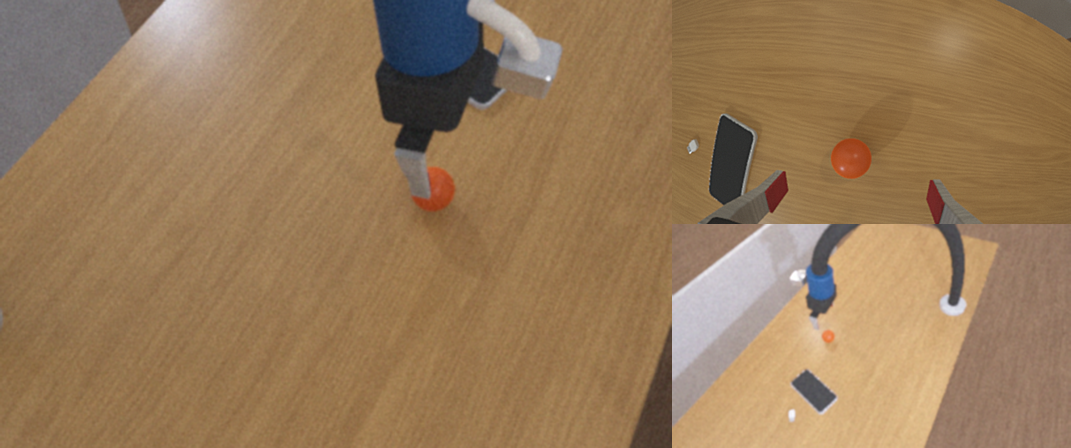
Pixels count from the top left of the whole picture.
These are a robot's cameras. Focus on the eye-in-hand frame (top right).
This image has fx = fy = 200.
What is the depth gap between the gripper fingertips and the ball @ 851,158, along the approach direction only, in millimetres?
64 millimetres.
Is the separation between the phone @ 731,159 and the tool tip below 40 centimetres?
Yep.
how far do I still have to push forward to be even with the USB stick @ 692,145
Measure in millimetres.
96 millimetres.
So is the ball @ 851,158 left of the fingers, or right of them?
Left.
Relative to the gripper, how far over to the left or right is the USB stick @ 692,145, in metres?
Left 0.281 metres.
